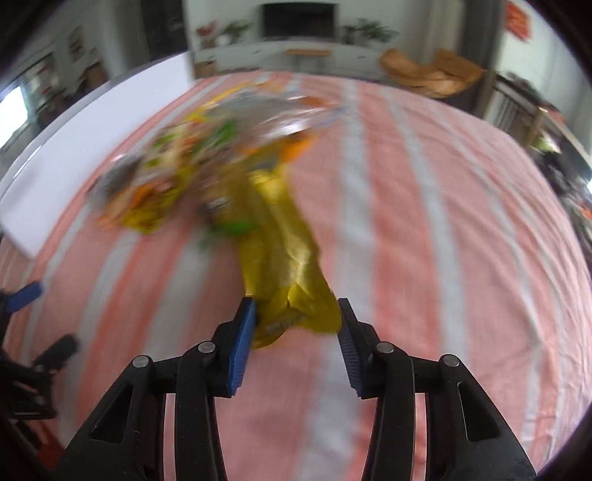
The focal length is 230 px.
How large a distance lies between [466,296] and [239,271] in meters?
0.175

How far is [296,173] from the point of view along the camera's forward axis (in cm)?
21.2

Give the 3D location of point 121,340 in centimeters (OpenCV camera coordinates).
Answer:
(-12.5, 6.9, 12.1)

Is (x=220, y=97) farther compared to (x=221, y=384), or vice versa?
(x=220, y=97)

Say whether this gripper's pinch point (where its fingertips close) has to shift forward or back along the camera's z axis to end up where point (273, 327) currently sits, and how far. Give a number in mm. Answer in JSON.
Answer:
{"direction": "back", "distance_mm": 26}

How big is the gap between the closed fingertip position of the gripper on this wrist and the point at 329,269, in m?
0.040

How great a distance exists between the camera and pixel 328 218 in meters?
0.181

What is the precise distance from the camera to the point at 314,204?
0.189 m

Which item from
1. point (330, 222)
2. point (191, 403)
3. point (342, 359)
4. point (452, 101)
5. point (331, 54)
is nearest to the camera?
point (191, 403)

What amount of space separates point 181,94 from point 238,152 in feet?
1.296

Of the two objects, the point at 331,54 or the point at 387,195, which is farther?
the point at 331,54

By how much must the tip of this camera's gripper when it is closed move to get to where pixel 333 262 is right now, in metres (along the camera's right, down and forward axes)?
(0.027, -0.024, 0.029)

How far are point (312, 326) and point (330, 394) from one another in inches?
1.94

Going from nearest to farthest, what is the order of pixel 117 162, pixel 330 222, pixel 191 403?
pixel 191 403
pixel 330 222
pixel 117 162

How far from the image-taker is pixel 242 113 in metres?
0.226

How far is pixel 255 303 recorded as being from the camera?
0.106 m

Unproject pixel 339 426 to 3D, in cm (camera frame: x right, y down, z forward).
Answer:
(2.6, 10.3, 9.8)

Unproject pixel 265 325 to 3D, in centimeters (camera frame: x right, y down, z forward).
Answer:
(-1.3, 3.8, 10.3)

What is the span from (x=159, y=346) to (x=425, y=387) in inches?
5.94

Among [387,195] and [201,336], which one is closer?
[201,336]

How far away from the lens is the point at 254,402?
107mm

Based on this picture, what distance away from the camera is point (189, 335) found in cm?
12.8

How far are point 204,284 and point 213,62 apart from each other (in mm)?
3011

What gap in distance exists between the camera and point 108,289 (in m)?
0.142

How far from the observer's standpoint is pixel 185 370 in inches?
2.41

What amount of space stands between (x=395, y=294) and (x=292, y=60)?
2810mm

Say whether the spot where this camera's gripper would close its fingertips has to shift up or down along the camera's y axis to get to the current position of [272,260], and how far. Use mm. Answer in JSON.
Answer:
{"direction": "up", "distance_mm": 29}
